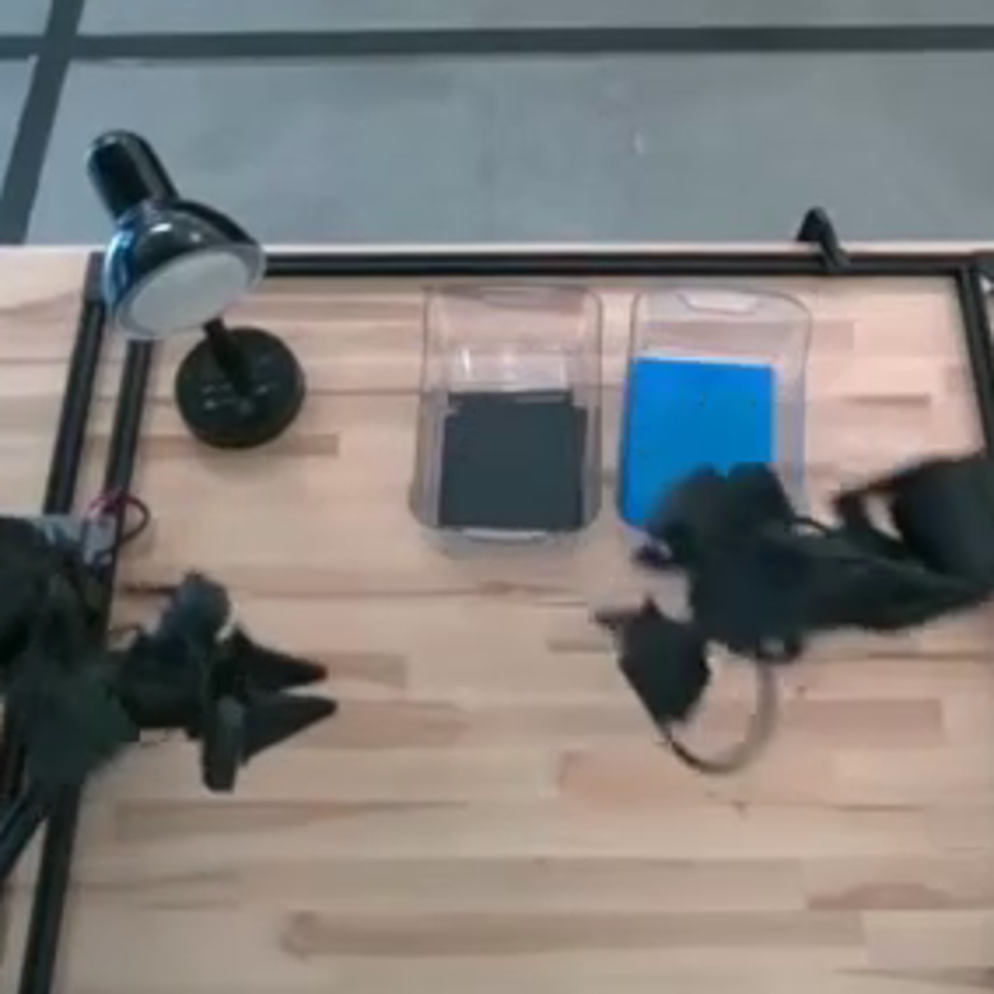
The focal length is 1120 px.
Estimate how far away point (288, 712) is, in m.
0.800
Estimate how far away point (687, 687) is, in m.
0.678
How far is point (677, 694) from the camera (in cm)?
67.1
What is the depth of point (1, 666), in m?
0.743
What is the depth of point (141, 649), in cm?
79.4
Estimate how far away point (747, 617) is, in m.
0.584
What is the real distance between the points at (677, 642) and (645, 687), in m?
0.033
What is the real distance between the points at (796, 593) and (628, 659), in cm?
13.3
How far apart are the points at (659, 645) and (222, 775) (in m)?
0.302
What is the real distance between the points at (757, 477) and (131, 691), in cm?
45.2
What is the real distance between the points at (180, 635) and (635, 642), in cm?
31.9
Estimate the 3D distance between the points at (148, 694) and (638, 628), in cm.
34.6
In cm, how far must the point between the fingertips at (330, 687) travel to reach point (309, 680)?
2.5
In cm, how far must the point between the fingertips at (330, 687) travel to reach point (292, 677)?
3.4
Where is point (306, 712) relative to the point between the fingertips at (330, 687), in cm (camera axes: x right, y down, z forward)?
-1.1, 0.9, -3.8
